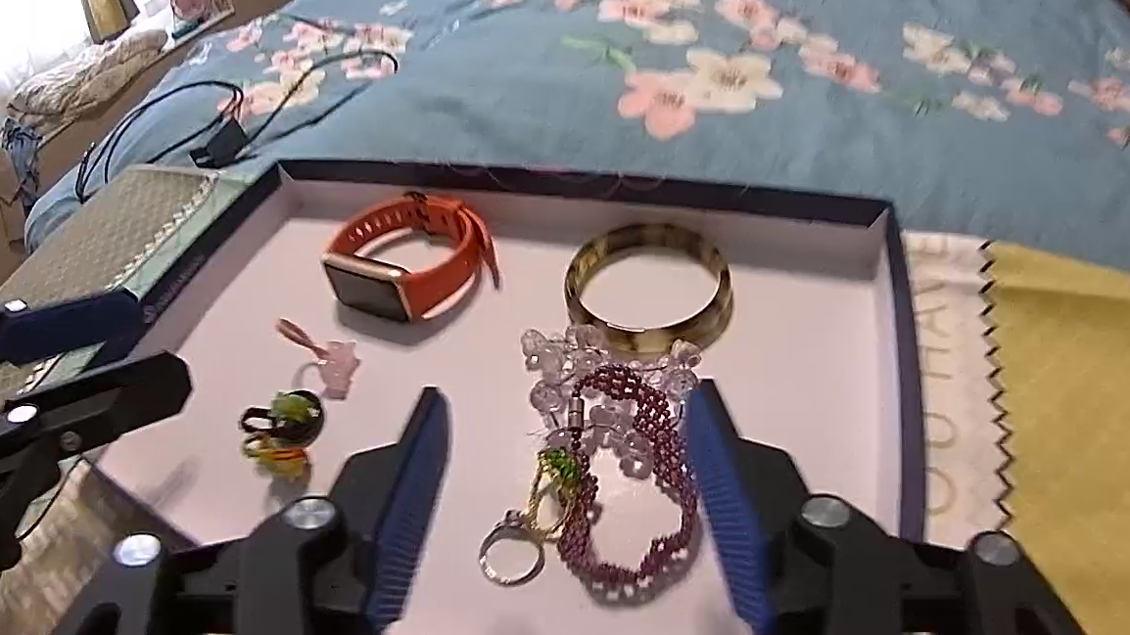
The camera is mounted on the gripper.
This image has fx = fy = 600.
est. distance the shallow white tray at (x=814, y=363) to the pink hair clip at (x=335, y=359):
17.3 centimeters
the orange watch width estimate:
6.8 centimeters
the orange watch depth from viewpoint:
22.0 centimeters
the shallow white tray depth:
18.8 centimeters
